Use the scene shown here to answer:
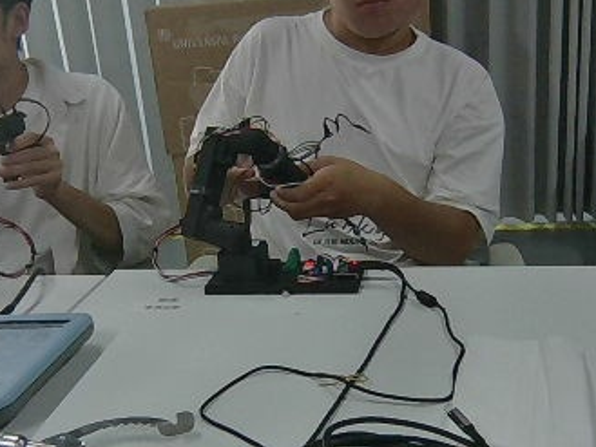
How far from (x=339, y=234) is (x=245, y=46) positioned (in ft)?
1.305

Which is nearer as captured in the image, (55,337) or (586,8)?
(55,337)

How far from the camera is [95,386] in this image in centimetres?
86.2

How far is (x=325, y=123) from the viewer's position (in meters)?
1.448

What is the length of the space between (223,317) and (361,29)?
60.1 centimetres

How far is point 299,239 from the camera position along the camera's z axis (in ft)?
4.685

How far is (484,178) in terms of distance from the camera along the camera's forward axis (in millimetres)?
1441

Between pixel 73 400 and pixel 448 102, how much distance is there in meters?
0.867

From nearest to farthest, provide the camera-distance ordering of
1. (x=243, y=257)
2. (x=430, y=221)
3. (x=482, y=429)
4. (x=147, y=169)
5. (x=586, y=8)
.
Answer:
1. (x=482, y=429)
2. (x=243, y=257)
3. (x=430, y=221)
4. (x=147, y=169)
5. (x=586, y=8)

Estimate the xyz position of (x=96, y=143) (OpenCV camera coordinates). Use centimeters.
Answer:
(-36.2, -14.2, 154.3)

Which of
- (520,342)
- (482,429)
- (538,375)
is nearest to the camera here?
(482,429)

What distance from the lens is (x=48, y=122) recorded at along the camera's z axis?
1520mm

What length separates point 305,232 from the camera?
1427 mm

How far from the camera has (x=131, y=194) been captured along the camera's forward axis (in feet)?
5.009

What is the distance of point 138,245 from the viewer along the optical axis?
151.0 cm

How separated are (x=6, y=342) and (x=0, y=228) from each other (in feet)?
1.833

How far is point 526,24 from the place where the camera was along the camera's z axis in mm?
3109

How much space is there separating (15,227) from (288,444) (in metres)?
0.853

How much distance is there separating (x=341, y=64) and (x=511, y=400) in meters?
0.824

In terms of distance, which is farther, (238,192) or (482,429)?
(238,192)

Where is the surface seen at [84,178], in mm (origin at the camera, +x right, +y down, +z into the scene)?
(-384, -80, 1537)

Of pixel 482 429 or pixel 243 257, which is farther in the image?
pixel 243 257

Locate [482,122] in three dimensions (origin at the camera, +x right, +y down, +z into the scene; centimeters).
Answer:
(31.5, -17.2, 145.3)
